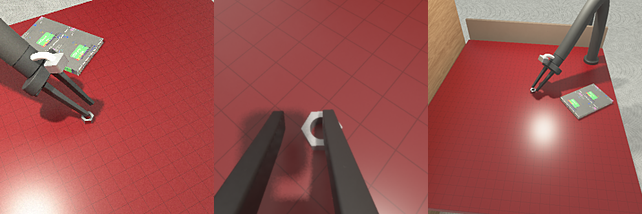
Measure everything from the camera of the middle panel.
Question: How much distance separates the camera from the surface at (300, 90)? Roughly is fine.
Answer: about 7 in

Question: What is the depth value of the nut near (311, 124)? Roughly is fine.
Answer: about 6 in

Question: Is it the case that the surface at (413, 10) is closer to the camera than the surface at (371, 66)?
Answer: no

